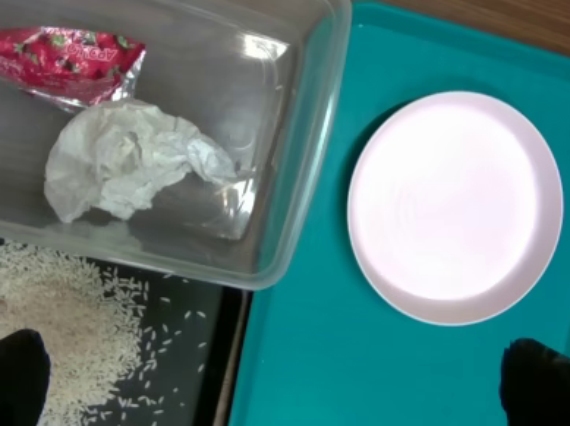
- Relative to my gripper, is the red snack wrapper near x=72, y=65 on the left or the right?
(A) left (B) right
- (A) left
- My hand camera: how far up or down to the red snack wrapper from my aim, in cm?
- up 0.5 centimetres
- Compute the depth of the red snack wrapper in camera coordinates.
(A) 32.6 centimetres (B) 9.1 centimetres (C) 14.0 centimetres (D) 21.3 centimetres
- (A) 32.6 centimetres
